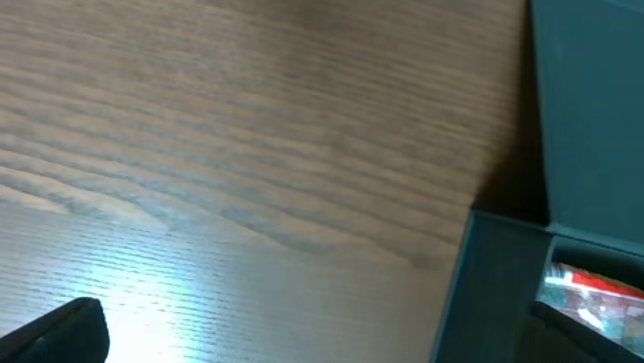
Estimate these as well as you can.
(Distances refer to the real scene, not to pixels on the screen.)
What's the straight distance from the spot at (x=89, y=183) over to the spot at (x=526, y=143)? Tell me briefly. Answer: Estimated: 28.9 centimeters.
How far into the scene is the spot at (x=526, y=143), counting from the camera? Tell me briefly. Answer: 31.3 centimeters.
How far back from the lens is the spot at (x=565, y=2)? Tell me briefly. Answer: Roughly 30.1 centimeters from the viewpoint.
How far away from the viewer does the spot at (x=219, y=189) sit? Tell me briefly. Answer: Its depth is about 28.0 centimeters.
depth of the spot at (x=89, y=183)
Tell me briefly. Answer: That's 26.7 centimeters.
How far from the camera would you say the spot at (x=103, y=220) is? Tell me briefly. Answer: It's roughly 27.0 centimeters from the lens.
